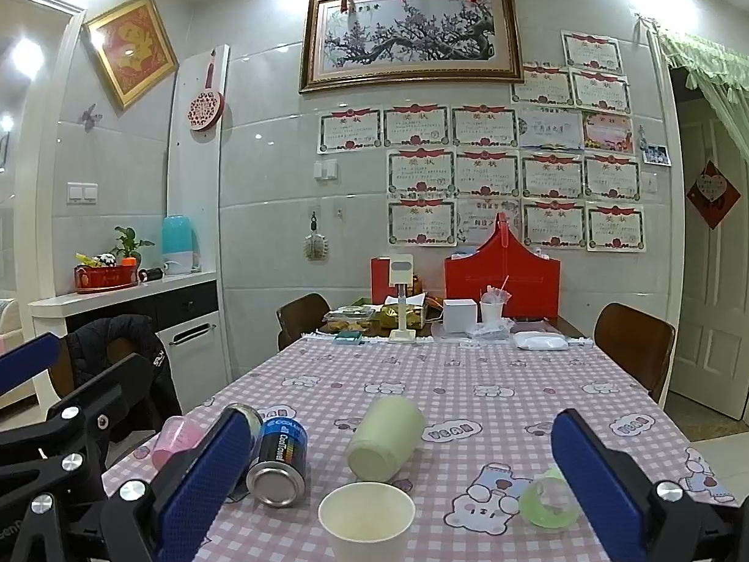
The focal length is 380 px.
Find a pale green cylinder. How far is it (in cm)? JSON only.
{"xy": [389, 432], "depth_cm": 42.4}
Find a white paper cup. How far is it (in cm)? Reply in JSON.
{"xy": [365, 520], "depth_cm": 28.6}
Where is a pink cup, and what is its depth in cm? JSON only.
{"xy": [178, 435], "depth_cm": 40.1}
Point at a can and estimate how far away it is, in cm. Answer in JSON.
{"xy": [277, 482], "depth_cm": 35.3}
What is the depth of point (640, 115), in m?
1.251
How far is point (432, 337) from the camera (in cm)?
104.8
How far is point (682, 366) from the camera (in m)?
2.002
